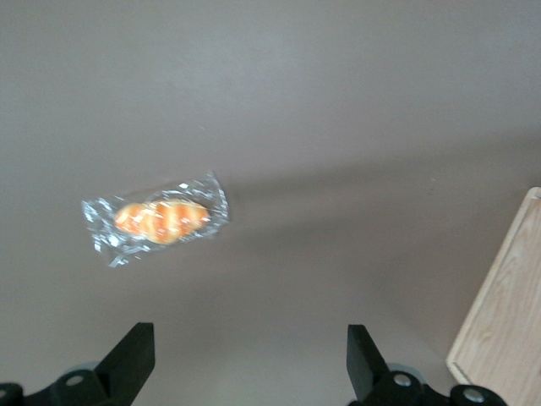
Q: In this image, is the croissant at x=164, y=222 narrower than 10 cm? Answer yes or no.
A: yes
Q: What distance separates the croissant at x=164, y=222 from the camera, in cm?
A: 45 cm
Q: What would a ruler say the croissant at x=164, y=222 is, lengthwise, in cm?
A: 13 cm
